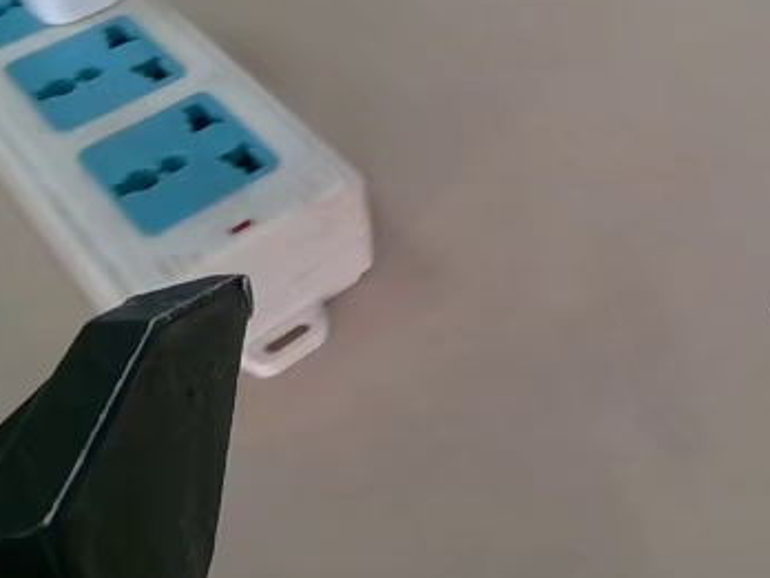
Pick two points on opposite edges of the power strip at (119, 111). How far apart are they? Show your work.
Physical span ≈ 6.3 cm
Edge pixels: (29, 213), (194, 29)
Span in the image = √((194 - 29)² + (213 - 29)²) = 247 px
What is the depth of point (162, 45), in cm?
22.5
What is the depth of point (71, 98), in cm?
21.1
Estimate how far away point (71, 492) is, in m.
0.060
